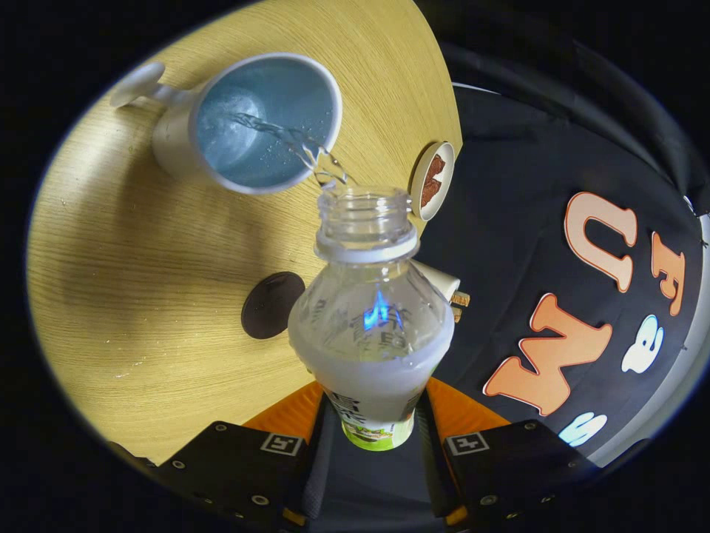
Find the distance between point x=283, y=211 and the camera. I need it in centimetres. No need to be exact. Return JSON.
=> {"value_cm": 24}
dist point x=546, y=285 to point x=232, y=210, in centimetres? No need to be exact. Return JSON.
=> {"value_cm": 70}
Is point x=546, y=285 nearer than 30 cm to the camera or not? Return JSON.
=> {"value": false}
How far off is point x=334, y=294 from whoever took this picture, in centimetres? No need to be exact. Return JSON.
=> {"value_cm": 8}
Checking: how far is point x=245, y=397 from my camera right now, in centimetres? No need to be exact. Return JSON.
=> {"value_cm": 30}
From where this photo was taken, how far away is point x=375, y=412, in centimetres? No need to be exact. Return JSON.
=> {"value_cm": 9}
